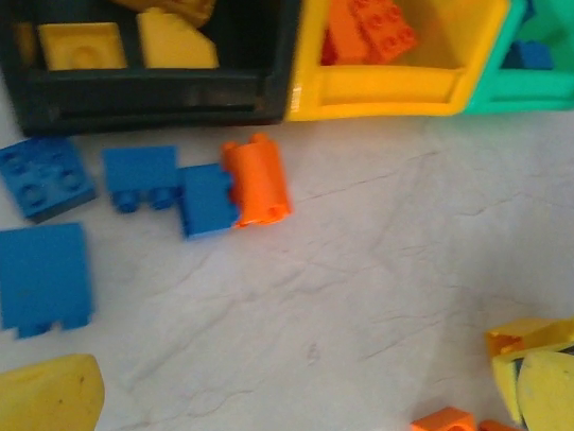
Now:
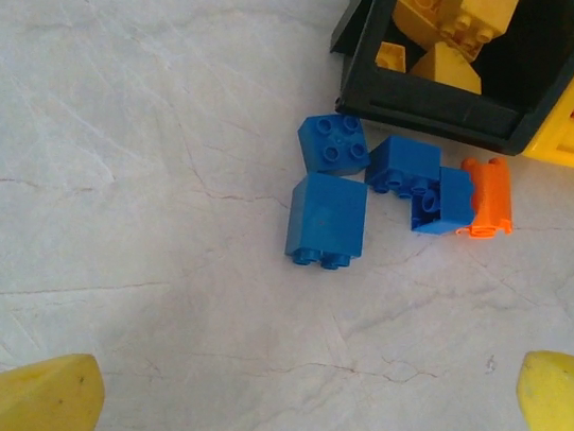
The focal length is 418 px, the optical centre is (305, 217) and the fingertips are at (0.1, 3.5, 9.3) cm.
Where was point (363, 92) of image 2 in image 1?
[44, 107]
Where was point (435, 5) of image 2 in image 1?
out of view
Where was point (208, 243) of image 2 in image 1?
out of view
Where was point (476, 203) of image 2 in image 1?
[239, 195]
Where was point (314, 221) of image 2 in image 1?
[13, 292]
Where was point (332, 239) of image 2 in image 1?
[45, 305]
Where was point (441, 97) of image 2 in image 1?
[155, 84]
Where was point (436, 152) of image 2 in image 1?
[170, 152]
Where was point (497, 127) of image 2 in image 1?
[241, 100]
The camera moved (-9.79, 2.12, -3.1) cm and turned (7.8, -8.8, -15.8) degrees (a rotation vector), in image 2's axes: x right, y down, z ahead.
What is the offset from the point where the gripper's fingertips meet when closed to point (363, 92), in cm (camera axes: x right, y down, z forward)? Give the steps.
Same point in image 1: (44, 107)
Lens distortion: small
Corrected for the turn = (44, 107) rotated by (-7.8, 8.8, 15.8) degrees = (160, 120)
Shift in x = 160 - 363 = -203 px
Pixels from centre = 160 - 305 = -145 px
Depth = (focal length * move right - pixels from centre * move ahead) / shift = (418 * (-9.79) - (-145) * (-3.1)) / (-203) = (-4092.22 - 449.5) / (-203) = -4541.72 / (-203) = 22.4 cm
Right of the camera = (x - centre x) * depth / focal length = (363 - 305) * 22.4 / 418 = 3.1 cm
Down from the camera = (y - centre y) * depth / focal length = (92 - 217) * 22.4 / 418 = -6.7 cm
Offset = (right, down, depth) - fingertips = (3.1, -6.7, 22.4) - (0.1, 3.5, 9.3) = (3.0, -10.2, 13.1) cm
If I closed now, would that point be between the fingertips? no
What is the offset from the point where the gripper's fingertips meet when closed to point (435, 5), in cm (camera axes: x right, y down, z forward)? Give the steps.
Same point in image 1: out of view, so can't triangulate
Estimated depth ~ 26.1 cm
Right of the camera ~ 8.2 cm
Down from the camera ~ -13.4 cm
Offset = (right, down, depth) - fingertips = (8.2, -13.4, 26.1) - (0.1, 3.5, 9.3) = (8.1, -16.9, 16.8) cm
If I closed now, would that point be between the fingertips? no
